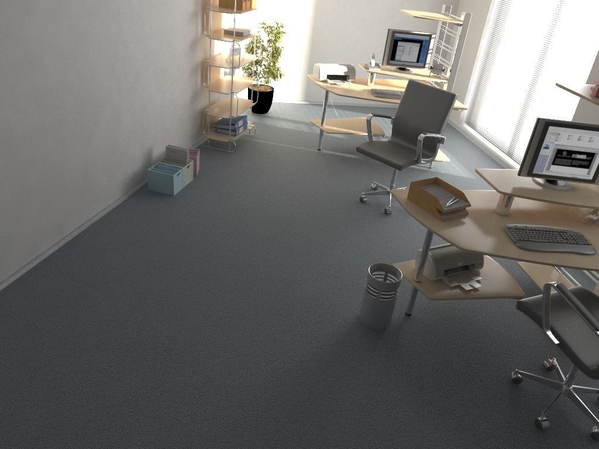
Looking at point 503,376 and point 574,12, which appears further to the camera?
point 574,12

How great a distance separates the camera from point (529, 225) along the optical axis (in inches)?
121

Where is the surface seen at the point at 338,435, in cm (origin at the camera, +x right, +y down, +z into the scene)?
(19, 104, 255)

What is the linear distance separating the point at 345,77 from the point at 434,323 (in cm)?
318

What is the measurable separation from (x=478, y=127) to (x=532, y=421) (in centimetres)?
458

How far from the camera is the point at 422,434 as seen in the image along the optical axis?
2607mm

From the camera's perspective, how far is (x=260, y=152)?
554 centimetres

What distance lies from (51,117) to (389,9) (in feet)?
16.2

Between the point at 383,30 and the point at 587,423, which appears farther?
the point at 383,30

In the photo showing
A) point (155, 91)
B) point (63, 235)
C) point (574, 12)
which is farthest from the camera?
point (574, 12)

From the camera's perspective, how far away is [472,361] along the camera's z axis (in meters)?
3.10

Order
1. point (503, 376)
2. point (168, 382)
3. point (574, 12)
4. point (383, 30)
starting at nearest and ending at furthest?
point (168, 382) < point (503, 376) < point (574, 12) < point (383, 30)

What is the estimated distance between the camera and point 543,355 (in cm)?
322

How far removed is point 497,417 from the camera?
9.03 feet

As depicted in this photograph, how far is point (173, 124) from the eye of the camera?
4916 mm

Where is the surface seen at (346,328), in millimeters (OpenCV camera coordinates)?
(294, 651, 3234)

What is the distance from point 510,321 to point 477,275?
1.38ft

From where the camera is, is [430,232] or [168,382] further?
[430,232]

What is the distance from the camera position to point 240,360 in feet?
9.55

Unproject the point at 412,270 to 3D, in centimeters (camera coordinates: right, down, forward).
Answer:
(74, 30, 337)

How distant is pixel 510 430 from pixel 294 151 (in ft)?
12.1

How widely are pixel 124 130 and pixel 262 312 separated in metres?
1.96

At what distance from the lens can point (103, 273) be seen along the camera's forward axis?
11.3 feet
